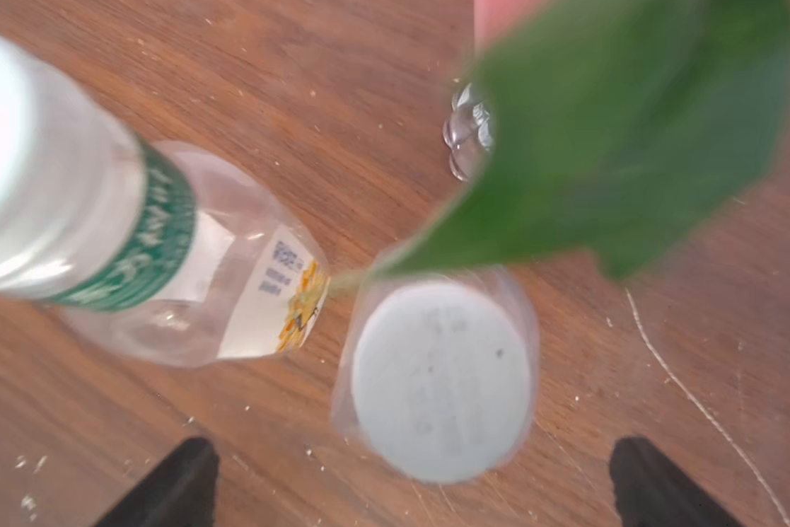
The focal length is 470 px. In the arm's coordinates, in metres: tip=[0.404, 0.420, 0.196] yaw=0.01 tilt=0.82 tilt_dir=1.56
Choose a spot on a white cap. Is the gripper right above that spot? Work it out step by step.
White cap: at (444, 379)
Going straight down, the gripper lands at: (396, 455)
Error right in the image ≈ 0.011 m
Error up in the image ≈ 0.015 m
Image right, in the arm's axes = (cos(yaw), sin(yaw)) = (cos(0.01), sin(0.01)) = (1.000, 0.010)
Image up, in the arm's axes = (-sin(yaw), cos(yaw)) = (-0.010, 1.000)
Move = error right × image right + error up × image up = 0.011 × (1.000, 0.010) + 0.015 × (-0.010, 1.000) = (0.011, 0.015) m
Goal = tip + move = (0.404, 0.420) + (0.011, 0.015) = (0.415, 0.435) m
Length of the move = √(0.011² + 0.015²) = 0.019 m
Lined up (within 0.02 m)? 0.019 < 0.02, so yes
